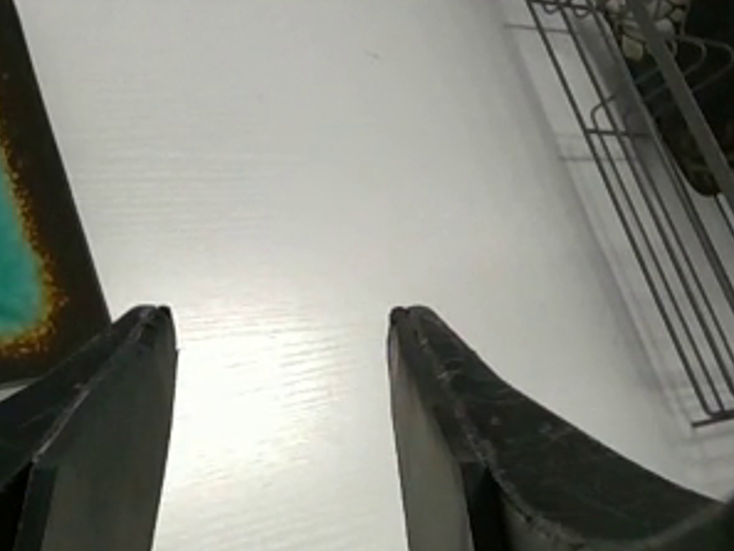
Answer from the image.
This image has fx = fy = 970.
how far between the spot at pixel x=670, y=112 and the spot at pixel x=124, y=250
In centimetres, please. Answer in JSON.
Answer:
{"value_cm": 38.8}
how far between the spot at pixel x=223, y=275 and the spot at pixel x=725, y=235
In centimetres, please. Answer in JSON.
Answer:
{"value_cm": 38.3}
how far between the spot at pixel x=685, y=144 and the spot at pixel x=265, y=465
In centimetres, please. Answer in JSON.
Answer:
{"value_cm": 36.9}
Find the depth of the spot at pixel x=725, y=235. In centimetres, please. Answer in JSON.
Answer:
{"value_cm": 67.5}
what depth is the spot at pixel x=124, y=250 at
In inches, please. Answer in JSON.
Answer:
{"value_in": 17.2}
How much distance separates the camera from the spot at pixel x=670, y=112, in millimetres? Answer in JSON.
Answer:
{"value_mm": 646}
